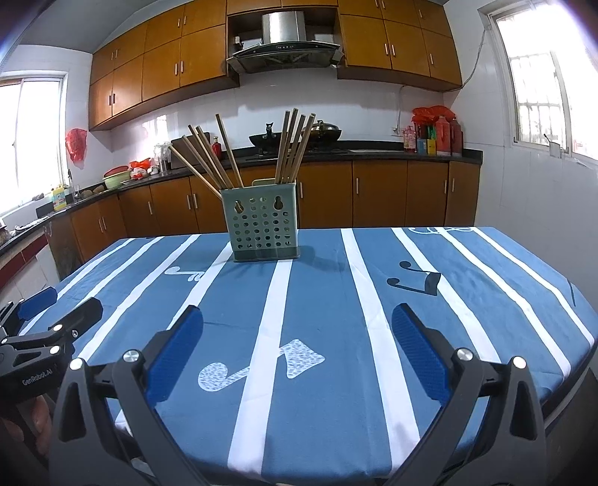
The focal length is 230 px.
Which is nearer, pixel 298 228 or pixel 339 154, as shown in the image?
pixel 339 154

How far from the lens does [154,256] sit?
47.6 centimetres

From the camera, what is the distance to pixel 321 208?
1.562 m

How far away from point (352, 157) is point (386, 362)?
142.4 centimetres

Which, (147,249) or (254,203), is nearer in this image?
(254,203)

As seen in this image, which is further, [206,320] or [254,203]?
[254,203]

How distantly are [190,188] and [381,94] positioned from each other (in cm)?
182.9

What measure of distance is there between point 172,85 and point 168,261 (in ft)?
5.704

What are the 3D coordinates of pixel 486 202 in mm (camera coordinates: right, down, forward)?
(1546, -340, 1388)

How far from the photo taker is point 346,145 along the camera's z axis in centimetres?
189.3

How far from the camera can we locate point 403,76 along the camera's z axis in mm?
1408

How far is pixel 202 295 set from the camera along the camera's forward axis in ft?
1.100

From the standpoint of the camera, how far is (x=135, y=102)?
134.3cm

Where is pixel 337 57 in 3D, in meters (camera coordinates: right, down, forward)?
(0.315, -1.496, 1.369)

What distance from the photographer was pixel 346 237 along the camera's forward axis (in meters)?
0.514

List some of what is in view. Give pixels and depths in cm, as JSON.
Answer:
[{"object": "blue striped tablecloth", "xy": [321, 307], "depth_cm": 29.9}, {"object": "pale green perforated utensil holder", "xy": [261, 223], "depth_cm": 40.3}]

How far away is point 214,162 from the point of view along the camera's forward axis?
0.341m

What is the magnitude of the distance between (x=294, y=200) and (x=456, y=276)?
0.316 meters
